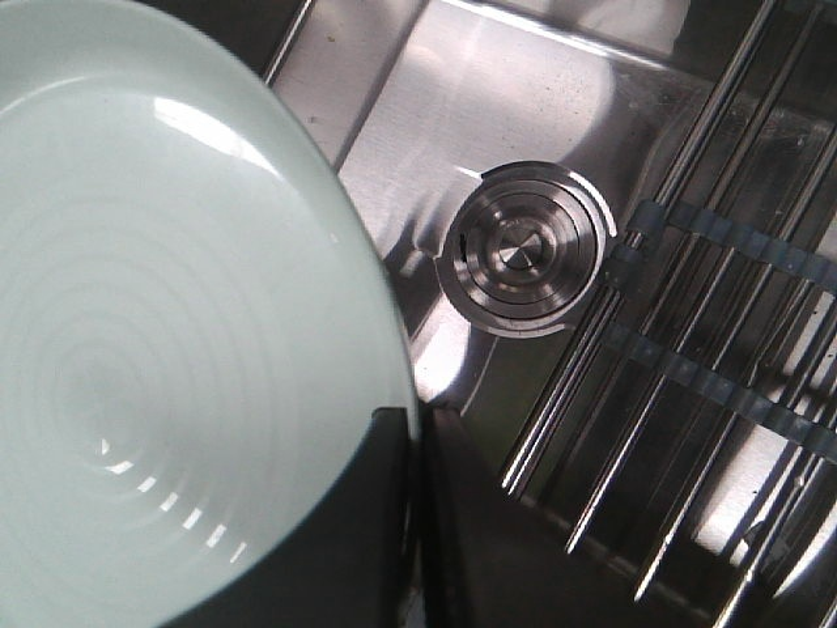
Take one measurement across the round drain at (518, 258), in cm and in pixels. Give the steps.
Real size ≈ 13.2 cm
Edge pixels: (484, 329), (564, 167)
Size in pixels = √((564 − 484)² + (329 − 167)²) = 181 px
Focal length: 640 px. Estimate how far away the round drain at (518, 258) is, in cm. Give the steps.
Distance = focal length × real size ÷ size in pixels = 640 × 13.2 ÷ 181 = 46.7 cm
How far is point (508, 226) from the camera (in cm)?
46.9
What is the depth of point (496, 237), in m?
0.469
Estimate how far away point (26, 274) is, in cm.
16.3
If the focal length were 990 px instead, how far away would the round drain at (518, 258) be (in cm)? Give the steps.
Distance = focal length × real size ÷ size in pixels = 990 × 13.2 ÷ 181 = 72.2 cm
